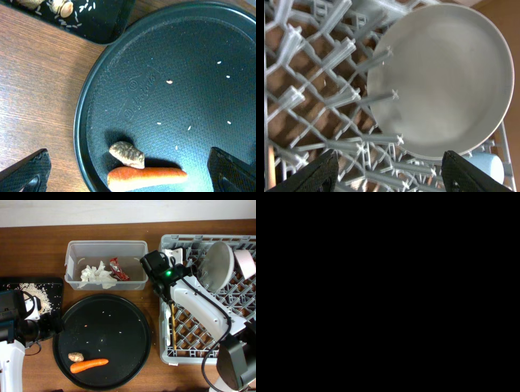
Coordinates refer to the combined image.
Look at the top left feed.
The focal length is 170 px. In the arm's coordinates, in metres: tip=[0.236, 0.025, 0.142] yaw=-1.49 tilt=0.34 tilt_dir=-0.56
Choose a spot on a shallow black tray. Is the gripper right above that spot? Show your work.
Shallow black tray: pixel (103, 26)
Going straight down, the gripper lands at: (107, 101)
Gap right in the picture ≈ -0.004 m
Gap up in the picture ≈ 0.098 m
Picture right, in the arm's axes = (cos(yaw), sin(yaw)) = (cos(-1.49), sin(-1.49)) = (0.081, -0.997)
Picture up, in the arm's axes = (-sin(yaw), cos(yaw)) = (0.997, 0.081)
Move = gap right × picture right + gap up × picture up = -0.004 × (0.081, -0.997) + 0.098 × (0.997, 0.081) = (0.097, 0.012) m
New position = tip + move = (0.236, 0.025) + (0.097, 0.012) = (0.333, 0.037) m
Length of the move = √(0.097² + 0.012²) = 0.098 m
Lined up (within 0.02 m)? 0.098 ≥ 0.02, so no
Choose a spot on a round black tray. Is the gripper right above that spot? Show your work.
Round black tray: pixel (189, 106)
Going straight down, the gripper lands at: (107, 101)
Gap right in the picture ≈ 0.127 m
Gap up in the picture ≈ -0.013 m
Picture right, in the arm's axes = (cos(yaw), sin(yaw)) = (cos(-1.49), sin(-1.49)) = (0.081, -0.997)
Picture up, in the arm's axes = (-sin(yaw), cos(yaw)) = (0.997, 0.081)
Move = gap right × picture right + gap up × picture up = 0.127 × (0.081, -0.997) + (-0.013) × (0.997, 0.081) = (-0.003, -0.128) m
New position = tip + move = (0.236, 0.025) + (-0.003, -0.128) = (0.233, -0.103) m
Length of the move = √((-0.003)² + (-0.128)²) = 0.128 m
Lined up (within 0.02 m)? 0.128 ≥ 0.02, so no
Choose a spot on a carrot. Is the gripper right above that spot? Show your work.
Carrot: pixel (146, 175)
Going straight down, the gripper lands at: (107, 101)
Gap right in the picture ≈ 0.056 m
Gap up in the picture ≈ -0.113 m
Picture right, in the arm's axes = (cos(yaw), sin(yaw)) = (cos(-1.49), sin(-1.49)) = (0.081, -0.997)
Picture up, in the arm's axes = (-sin(yaw), cos(yaw)) = (0.997, 0.081)
Move = gap right × picture right + gap up × picture up = 0.056 × (0.081, -0.997) + (-0.113) × (0.997, 0.081) = (-0.108, -0.065) m
New position = tip + move = (0.236, 0.025) + (-0.108, -0.065) = (0.128, -0.040) m
Length of the move = √((-0.108)² + (-0.065)²) = 0.126 m
Lined up (within 0.02 m)? 0.126 ≥ 0.02, so no
